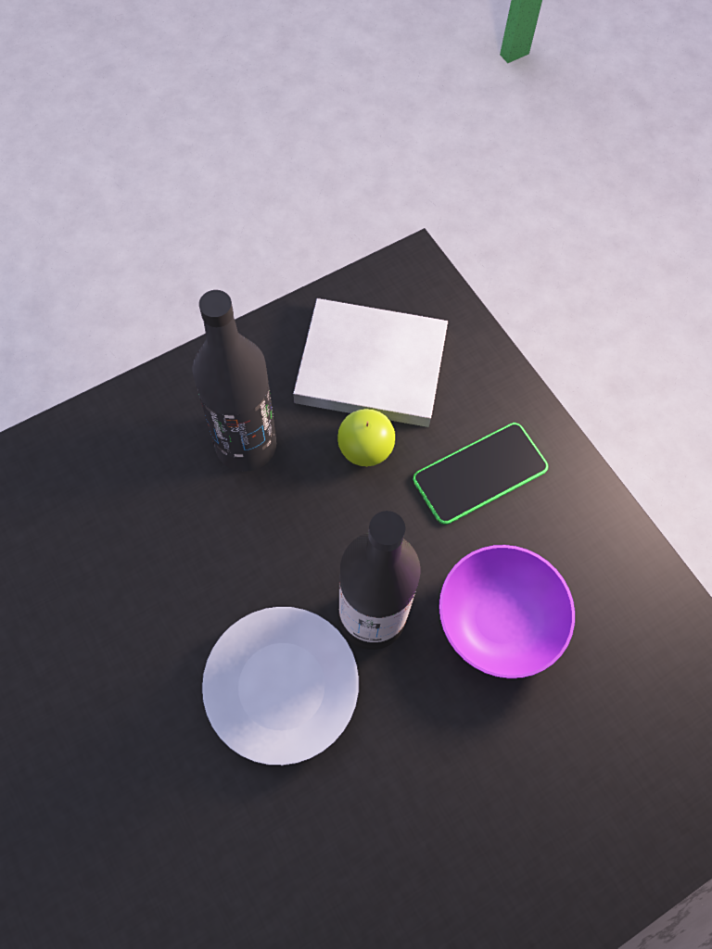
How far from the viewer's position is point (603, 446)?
1.97 metres

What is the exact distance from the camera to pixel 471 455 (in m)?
1.06

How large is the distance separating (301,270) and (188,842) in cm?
153.2

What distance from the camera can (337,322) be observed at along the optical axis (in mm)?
1110

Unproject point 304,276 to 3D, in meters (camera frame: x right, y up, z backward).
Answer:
(-0.127, 0.489, -2.131)

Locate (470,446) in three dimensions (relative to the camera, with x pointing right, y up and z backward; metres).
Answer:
(0.141, 0.035, -1.065)

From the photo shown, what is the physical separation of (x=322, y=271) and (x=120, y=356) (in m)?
0.53

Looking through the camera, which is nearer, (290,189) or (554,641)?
(554,641)

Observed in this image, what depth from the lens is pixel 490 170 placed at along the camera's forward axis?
2278 millimetres

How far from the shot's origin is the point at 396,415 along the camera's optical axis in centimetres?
107.0

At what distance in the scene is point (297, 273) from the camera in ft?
7.00

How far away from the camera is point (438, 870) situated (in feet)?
2.90

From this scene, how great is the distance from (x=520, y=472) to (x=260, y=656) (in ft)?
1.25

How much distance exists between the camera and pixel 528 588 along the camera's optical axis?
99.4 centimetres

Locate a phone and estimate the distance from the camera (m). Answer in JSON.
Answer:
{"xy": [479, 474], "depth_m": 1.050}

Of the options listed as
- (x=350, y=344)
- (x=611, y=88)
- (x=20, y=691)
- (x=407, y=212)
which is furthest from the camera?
(x=611, y=88)

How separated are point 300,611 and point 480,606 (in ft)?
0.68
